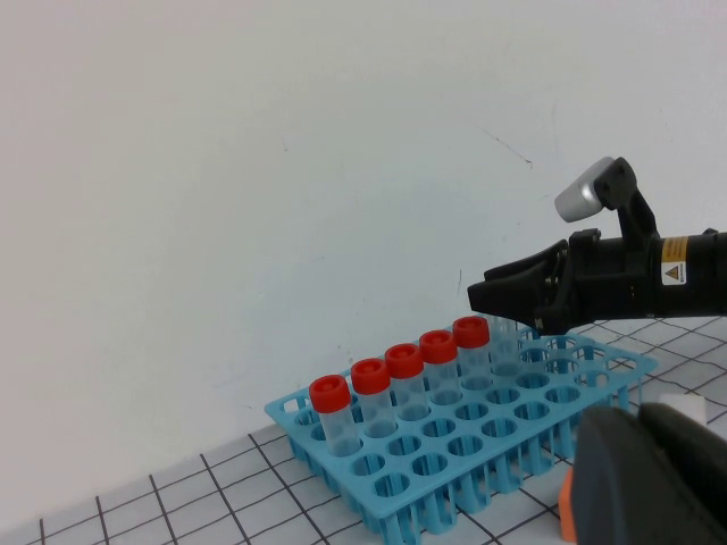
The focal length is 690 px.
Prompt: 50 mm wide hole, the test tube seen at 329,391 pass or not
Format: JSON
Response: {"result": true}

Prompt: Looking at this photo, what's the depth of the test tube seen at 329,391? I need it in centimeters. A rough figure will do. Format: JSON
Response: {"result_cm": 51}

